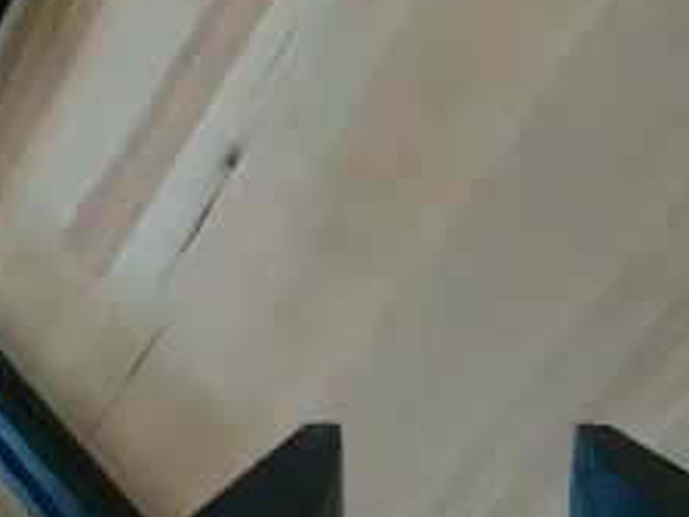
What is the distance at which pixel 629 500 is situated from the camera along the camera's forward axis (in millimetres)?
84

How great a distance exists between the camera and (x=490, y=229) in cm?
27.4

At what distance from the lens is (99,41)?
0.344m

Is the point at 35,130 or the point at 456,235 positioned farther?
the point at 35,130

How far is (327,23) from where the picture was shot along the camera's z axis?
30.0 cm

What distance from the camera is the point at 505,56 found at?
0.891 feet

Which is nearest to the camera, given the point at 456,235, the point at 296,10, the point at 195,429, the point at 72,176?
the point at 456,235

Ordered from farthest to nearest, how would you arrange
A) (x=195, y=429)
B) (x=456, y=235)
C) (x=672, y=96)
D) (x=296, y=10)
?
(x=195, y=429) > (x=296, y=10) > (x=456, y=235) > (x=672, y=96)

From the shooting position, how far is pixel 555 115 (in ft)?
0.868

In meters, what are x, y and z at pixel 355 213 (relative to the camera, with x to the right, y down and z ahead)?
(0.003, -0.013, 0.295)

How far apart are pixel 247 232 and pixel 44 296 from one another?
9.1cm

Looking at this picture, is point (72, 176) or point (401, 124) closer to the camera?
point (401, 124)

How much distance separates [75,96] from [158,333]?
0.290 ft

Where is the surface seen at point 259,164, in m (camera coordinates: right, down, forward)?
(-0.026, -0.029, 0.312)

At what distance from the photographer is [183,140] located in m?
0.327

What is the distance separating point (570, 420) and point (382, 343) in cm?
5.9

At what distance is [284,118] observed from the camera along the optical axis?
1.009 ft

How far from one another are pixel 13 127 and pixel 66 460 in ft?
0.396

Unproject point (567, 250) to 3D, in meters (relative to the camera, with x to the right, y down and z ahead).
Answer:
(0.059, -0.002, 0.263)

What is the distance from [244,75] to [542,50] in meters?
0.097

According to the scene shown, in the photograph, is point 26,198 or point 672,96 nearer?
point 672,96

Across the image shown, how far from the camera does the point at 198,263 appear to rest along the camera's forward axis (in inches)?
12.77

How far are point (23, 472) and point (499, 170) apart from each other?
19.2 centimetres
